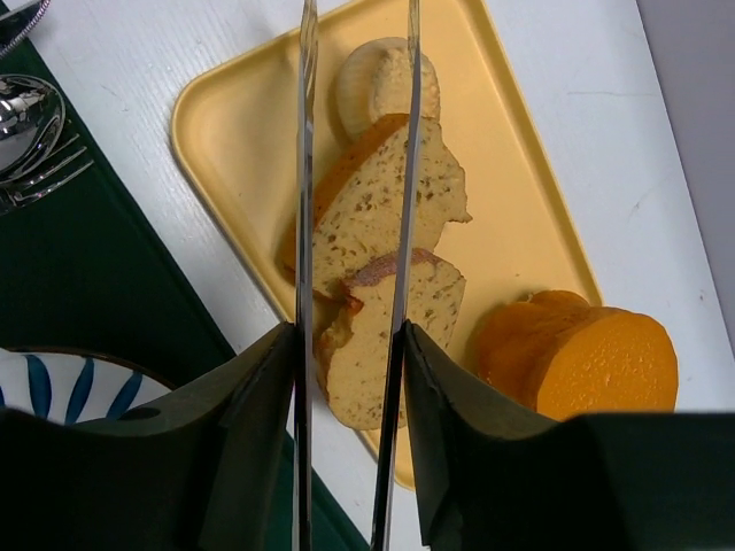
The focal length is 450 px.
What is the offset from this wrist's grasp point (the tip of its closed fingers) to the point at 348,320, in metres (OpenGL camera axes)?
(-0.004, -0.004, -0.092)

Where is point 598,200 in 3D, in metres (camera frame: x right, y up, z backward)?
(0.190, 0.068, -0.368)

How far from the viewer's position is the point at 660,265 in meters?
0.406

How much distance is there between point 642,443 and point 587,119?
1.255 ft

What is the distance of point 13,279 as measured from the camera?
21.2 centimetres

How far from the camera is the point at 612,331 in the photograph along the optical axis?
0.263 meters

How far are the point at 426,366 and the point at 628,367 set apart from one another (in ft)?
0.738

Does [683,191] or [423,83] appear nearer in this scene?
[423,83]

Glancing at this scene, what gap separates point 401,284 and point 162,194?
0.139 meters

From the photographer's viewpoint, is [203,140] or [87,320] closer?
[87,320]

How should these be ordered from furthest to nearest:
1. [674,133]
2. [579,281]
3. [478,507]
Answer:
1. [674,133]
2. [579,281]
3. [478,507]

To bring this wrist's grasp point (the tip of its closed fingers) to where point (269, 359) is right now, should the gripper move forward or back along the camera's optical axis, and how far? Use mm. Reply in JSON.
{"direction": "back", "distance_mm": 40}

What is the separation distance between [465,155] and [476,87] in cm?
4.7

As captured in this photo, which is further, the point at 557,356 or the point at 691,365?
the point at 691,365

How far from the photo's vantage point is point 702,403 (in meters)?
0.455

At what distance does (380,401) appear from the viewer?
0.269 m

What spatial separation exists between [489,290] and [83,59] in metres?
0.283

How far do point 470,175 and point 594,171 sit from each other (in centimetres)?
12.2

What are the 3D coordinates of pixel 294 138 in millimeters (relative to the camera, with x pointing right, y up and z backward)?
(-43, 85, -265)

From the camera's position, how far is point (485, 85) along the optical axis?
0.311m

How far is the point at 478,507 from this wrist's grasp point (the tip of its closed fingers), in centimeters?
9.3

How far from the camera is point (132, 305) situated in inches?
9.00

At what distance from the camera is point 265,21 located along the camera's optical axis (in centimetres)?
25.5

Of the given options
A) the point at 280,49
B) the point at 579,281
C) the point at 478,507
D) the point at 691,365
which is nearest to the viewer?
the point at 478,507

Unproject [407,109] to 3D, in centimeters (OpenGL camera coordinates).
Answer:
(2.2, 9.6, -24.8)

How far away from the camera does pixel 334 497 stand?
0.283 meters

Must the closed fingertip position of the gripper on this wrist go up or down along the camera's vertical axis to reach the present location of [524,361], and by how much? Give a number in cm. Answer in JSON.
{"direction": "down", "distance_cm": 3.0}
